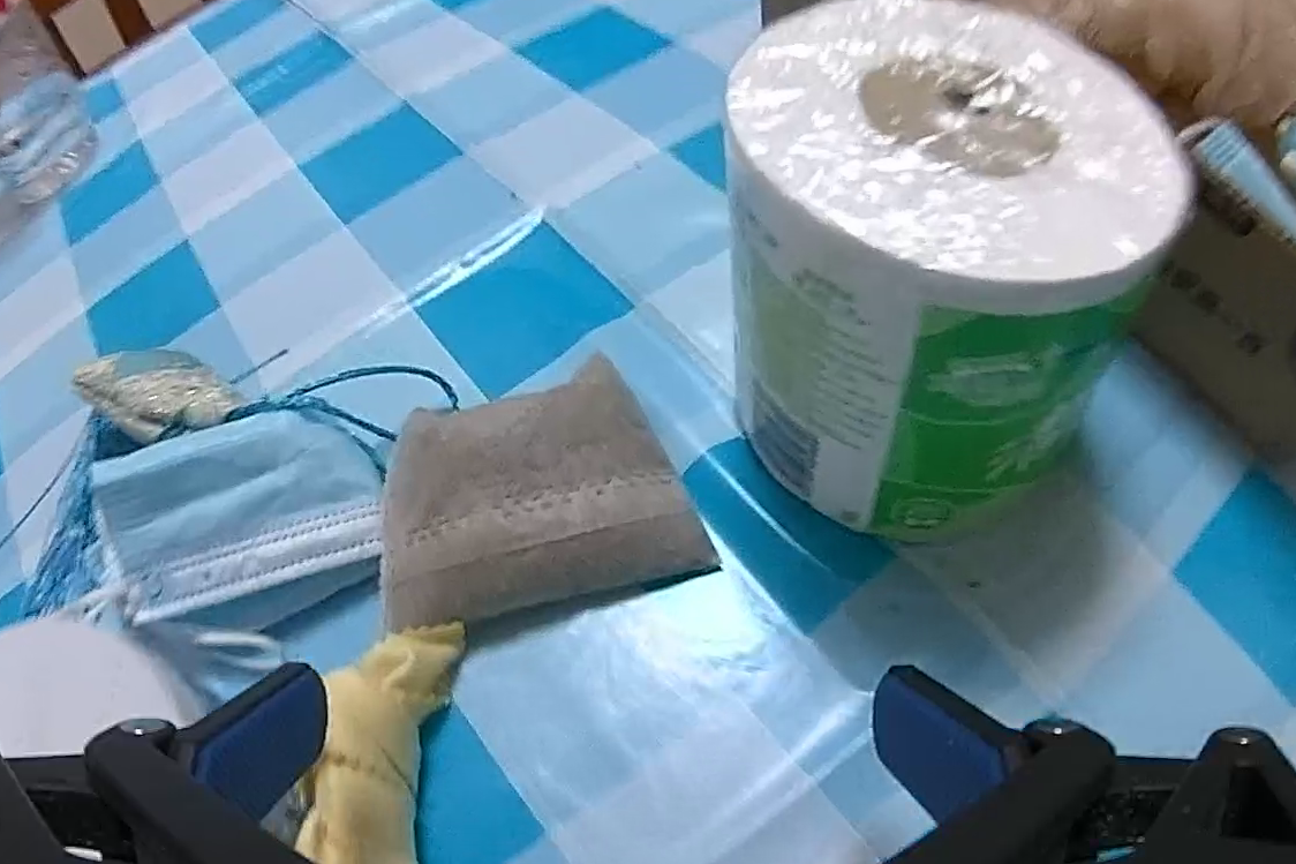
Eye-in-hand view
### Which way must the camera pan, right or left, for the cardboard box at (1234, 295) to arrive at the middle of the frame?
Right.

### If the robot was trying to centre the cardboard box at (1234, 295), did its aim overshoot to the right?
No.

